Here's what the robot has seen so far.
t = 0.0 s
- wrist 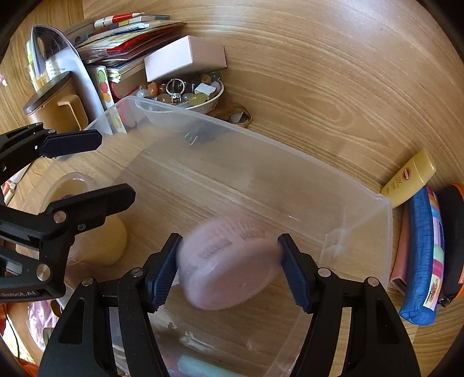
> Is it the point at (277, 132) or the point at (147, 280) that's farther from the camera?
the point at (277, 132)
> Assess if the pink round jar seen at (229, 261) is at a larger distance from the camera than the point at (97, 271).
nope
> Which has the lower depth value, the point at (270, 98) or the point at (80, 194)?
the point at (80, 194)
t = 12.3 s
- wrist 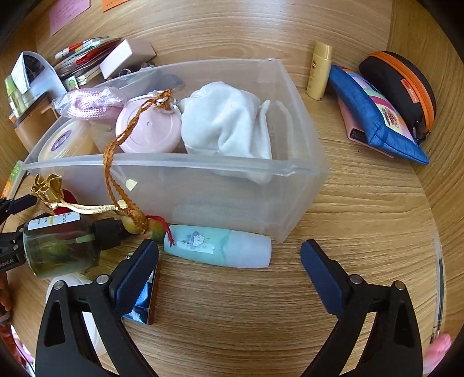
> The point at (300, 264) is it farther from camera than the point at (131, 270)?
yep
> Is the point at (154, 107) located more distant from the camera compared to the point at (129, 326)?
yep
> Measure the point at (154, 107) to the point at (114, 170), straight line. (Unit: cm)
7.8 centimetres
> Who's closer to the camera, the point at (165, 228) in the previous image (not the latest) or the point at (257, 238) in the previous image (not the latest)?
the point at (257, 238) in the previous image (not the latest)
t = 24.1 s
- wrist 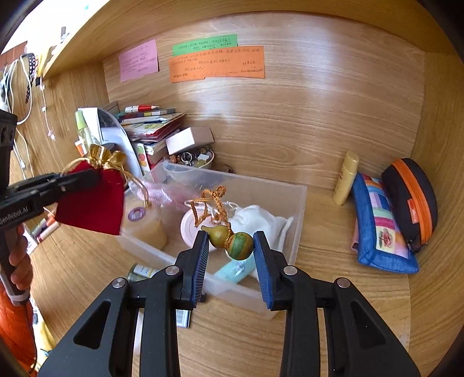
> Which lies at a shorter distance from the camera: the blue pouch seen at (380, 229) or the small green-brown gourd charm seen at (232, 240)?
the small green-brown gourd charm
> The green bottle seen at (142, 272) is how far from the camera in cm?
17.0 centimetres
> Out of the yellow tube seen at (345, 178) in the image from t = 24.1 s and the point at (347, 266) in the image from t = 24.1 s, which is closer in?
the point at (347, 266) in the image from t = 24.1 s
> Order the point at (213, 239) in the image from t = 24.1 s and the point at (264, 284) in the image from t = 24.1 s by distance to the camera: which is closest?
the point at (264, 284) in the image from t = 24.1 s
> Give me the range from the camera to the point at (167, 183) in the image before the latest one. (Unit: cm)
8.1 centimetres
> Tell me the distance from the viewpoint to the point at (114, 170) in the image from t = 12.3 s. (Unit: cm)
7.4 centimetres
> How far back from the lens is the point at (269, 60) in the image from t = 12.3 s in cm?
14.5 centimetres
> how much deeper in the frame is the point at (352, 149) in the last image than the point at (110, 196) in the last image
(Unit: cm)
12.0 centimetres
